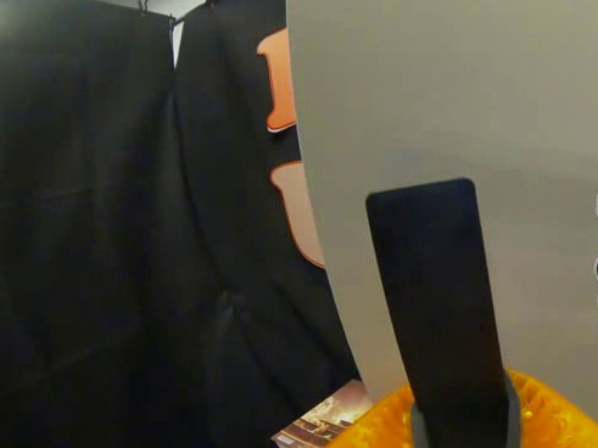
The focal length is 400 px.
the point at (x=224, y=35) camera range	0.711 meters.
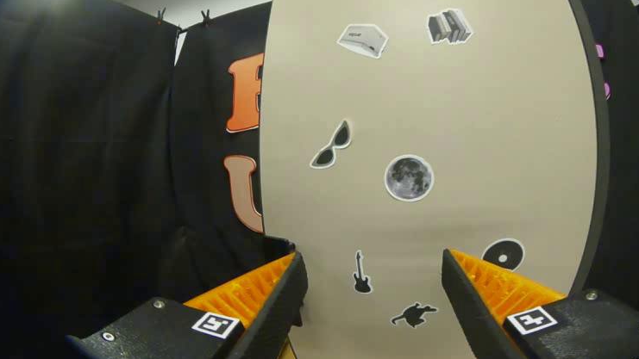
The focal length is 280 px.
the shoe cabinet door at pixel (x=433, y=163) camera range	0.248 meters.
